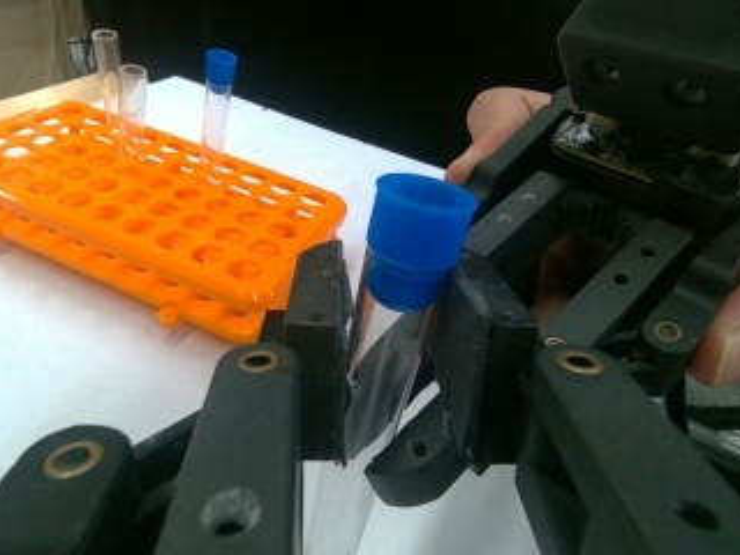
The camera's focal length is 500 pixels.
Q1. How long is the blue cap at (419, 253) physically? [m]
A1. 0.023 metres.

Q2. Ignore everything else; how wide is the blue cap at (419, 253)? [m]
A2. 0.015 metres.

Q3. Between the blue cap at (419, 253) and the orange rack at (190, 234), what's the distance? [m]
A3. 0.221 metres.

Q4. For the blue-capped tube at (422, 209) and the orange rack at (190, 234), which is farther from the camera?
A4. The orange rack.

